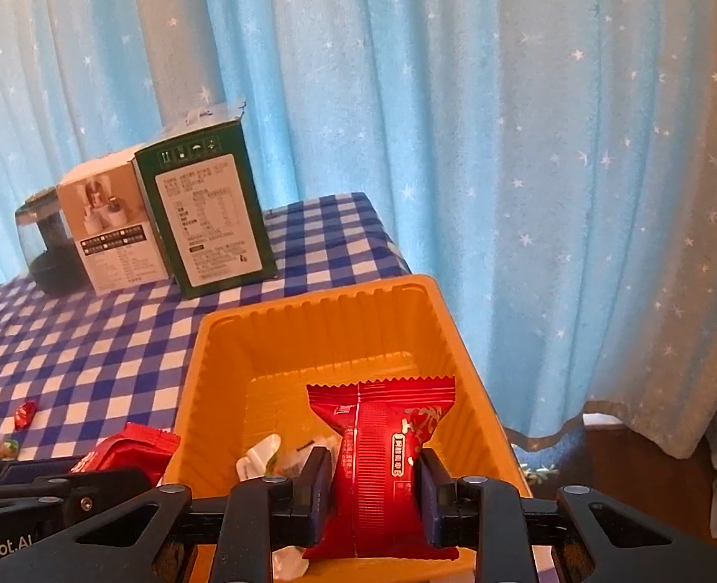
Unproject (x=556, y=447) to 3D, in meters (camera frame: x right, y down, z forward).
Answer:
(0.537, 0.410, 1.129)

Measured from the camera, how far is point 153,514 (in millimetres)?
77

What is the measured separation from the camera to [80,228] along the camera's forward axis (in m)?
0.576

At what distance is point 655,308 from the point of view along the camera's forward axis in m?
0.921

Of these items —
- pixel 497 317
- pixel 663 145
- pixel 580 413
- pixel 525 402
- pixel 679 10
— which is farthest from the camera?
pixel 580 413

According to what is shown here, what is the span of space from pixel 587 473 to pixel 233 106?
1.153 meters

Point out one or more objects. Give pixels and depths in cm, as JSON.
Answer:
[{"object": "orange tray", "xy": [313, 308], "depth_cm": 40.9}]

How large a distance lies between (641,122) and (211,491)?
0.850 m

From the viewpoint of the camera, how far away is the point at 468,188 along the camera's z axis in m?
0.806

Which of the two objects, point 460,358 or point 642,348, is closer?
point 460,358

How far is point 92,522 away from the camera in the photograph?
0.220 feet

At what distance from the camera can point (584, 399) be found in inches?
42.71

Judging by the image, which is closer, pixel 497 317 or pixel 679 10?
pixel 679 10

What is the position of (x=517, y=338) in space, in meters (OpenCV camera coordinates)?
(0.339, 0.096, 0.951)

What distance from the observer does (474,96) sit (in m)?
0.708

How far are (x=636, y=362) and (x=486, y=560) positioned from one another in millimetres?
1179

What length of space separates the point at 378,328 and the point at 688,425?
3.410ft

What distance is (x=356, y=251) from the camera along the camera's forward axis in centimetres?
60.1
